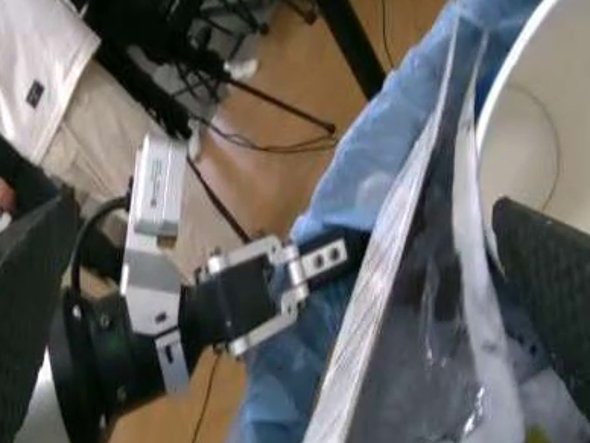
depth of the surface at (x=253, y=204)
Measure in centimetres. Return JSON.
=> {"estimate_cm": 195.6}
Please report the distance between the lens and the surface at (x=2, y=119). Measure in centimetres. Return JSON.
=> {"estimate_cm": 111.9}
Estimate how far from the lens the surface at (x=73, y=95) is. Measure in centimetres. Return JSON.
=> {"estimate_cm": 114.8}
What's farther from the viewpoint: the surface at (x=78, y=72) or the surface at (x=195, y=241)? Return JSON.
=> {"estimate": "surface at (x=195, y=241)"}
Estimate how far from the lens the surface at (x=32, y=116) is. Measure in centimetres. Return JSON.
=> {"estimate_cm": 112.6}
what depth is the surface at (x=108, y=98) at
Measure in centimetres. Return JSON.
=> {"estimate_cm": 120.8}
Let me check the distance from the surface at (x=32, y=116) to the surface at (x=2, y=119). Measure in centimetres. Return JSON.
=> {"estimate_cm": 7.7}
